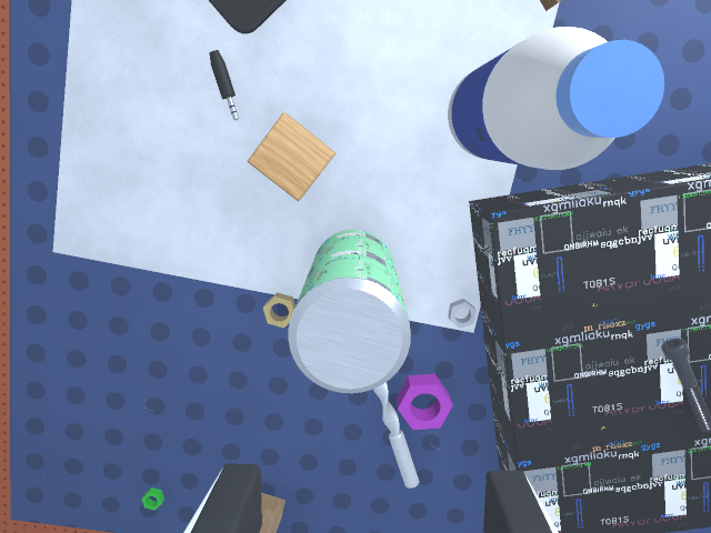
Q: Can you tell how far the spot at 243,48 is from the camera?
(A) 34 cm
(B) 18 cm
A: A
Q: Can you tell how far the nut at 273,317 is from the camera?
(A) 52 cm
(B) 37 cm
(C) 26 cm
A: B
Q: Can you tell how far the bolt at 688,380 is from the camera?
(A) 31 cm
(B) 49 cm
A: A
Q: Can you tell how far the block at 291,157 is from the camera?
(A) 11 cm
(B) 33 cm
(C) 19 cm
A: B
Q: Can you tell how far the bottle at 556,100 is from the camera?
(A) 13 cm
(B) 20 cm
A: B
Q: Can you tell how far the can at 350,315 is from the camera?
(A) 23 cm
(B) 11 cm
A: A
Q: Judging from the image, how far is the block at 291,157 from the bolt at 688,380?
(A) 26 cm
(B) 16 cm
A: A
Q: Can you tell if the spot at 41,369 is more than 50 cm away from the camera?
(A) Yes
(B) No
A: B
